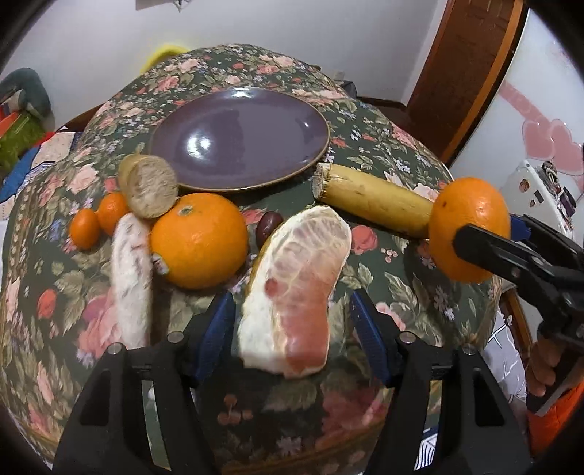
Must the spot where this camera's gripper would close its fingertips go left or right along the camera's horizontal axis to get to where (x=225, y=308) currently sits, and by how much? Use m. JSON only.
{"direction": "left", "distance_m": 0.032}

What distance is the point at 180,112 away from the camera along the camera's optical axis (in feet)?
0.734

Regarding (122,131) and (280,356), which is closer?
(280,356)

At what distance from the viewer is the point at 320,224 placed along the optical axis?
13.6 cm

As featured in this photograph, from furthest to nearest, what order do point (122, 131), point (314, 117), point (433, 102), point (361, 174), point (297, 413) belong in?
1. point (433, 102)
2. point (122, 131)
3. point (314, 117)
4. point (361, 174)
5. point (297, 413)

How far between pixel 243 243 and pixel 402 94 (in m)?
2.499

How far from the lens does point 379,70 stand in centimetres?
147.9

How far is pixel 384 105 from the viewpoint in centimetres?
187.4

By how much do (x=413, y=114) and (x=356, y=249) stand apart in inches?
91.27

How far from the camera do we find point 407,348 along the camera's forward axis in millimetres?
68

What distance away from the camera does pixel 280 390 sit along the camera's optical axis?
0.321ft

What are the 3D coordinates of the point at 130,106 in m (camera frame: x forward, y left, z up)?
(0.342, 0.366, 0.291)

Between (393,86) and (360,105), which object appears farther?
(393,86)

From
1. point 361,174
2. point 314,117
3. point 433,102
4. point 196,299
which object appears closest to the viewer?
point 196,299

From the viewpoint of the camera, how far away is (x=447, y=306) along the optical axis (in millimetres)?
137

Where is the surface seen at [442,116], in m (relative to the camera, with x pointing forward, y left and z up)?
(1.456, -1.328, 1.061)

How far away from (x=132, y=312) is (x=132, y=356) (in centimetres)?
3.0

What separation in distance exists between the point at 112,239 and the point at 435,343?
25.7 centimetres

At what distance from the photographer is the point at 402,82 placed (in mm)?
1644

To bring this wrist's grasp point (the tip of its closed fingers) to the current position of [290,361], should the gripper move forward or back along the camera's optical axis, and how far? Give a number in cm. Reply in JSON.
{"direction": "back", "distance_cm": 3.5}

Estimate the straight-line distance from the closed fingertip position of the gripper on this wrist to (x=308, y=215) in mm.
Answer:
48

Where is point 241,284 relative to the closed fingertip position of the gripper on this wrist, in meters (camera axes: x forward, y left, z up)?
(0.004, 0.031, 0.005)

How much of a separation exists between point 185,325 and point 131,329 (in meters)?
0.035

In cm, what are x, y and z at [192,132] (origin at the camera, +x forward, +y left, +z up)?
(21.8, 11.3, 11.7)

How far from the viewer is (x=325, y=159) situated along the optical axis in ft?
0.702

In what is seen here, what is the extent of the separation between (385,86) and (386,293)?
2253 mm

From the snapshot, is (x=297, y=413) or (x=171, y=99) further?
(x=171, y=99)
